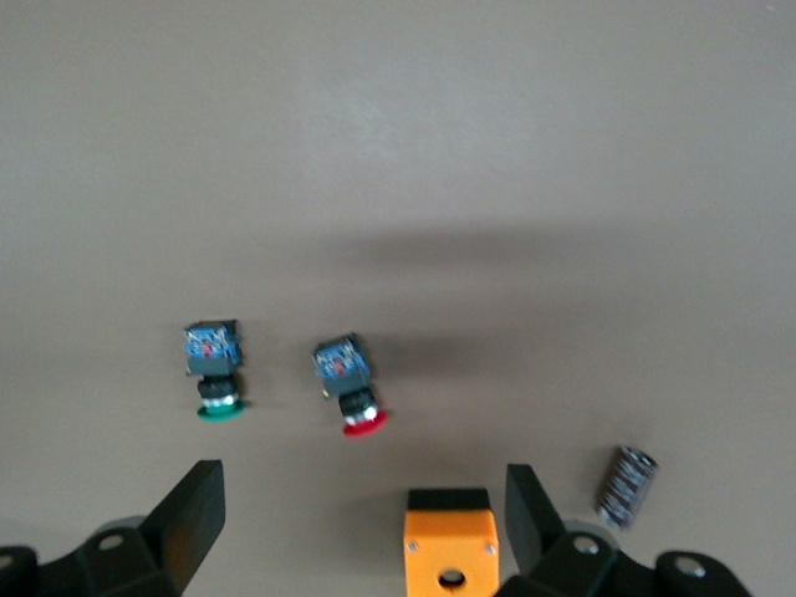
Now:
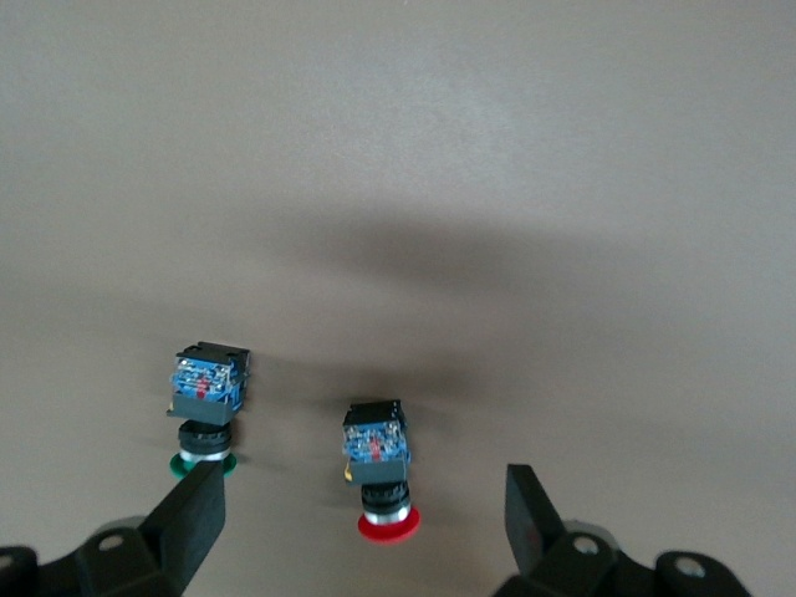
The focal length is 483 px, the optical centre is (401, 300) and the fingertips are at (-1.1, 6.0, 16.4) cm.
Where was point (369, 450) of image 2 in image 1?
[335, 369]
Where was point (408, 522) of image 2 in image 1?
[377, 419]
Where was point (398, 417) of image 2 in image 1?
[351, 341]
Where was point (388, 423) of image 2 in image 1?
[343, 345]
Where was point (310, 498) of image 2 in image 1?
[306, 424]
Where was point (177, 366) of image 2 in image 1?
[186, 338]
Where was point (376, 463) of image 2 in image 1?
[342, 378]
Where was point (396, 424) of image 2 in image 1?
[348, 345]
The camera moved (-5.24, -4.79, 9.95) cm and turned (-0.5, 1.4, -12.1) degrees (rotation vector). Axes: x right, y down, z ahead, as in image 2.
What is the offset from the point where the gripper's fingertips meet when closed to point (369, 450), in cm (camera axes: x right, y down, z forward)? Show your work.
Match in image 1: (335, 369)
Lens distortion: small
Corrected for the turn = (335, 369) rotated by (0.5, -1.4, 12.1) degrees = (310, 348)
Parallax in y = 348 - 450 = -102 px
Pixels from centre = 348 - 300 = 48 px
Depth = (focal length × move down - pixels from centre × move ahead) / parallax = (483 × (-4.79) - 48 × 9.95) / (-102) = (-2313.57 - 477.6) / (-102) = -2791.17 / (-102) = 27.4 cm
Right of the camera = (x - centre x) × depth / focal length = (369 - 401) × 27.4 / 483 = -1.8 cm
Down from the camera = (y - centre y) × depth / focal length = (450 - 300) × 27.4 / 483 = 8.5 cm
From the fingertips = (right, down, depth) - fingertips = (-1.8, 8.5, 27.4) - (-1.1, 6.0, 16.4) = (-0.7, 2.5, 11.0) cm
Between the fingers? no
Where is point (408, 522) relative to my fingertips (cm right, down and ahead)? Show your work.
Match in image 1: (377, 419)
Lens distortion: small
Corrected for the turn = (377, 419) rotated by (0.5, -1.4, 12.1) degrees = (341, 406)
Parallax in y = 406 - 522 = -116 px
Pixels from centre = 406 - 300 = 106 px
Depth = (focal length × move down - pixels from centre × move ahead) / parallax = (483 × (-4.79) - 106 × 9.95) / (-116) = (-2313.57 - 1054.7) / (-116) = -3368.27 / (-116) = 29.0 cm
Right of the camera ≈ 0.4 cm
Down from the camera ≈ 13.5 cm
From the fingertips = (right, down, depth) - fingertips = (0.4, 13.5, 29.0) - (-1.1, 6.0, 16.4) = (1.5, 7.5, 12.6) cm
Between the fingers? no
